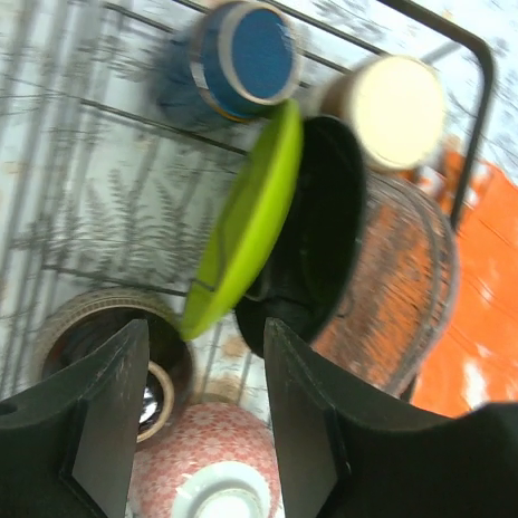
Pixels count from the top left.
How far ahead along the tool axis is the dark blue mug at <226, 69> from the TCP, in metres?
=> Approximately 0.137 m.
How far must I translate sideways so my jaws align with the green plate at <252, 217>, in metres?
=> 0.022 m right or so.
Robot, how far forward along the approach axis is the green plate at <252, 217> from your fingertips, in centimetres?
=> It's 8.3 cm.
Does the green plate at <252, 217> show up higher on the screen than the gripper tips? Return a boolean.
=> True.
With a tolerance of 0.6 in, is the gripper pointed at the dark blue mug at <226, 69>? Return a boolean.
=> False
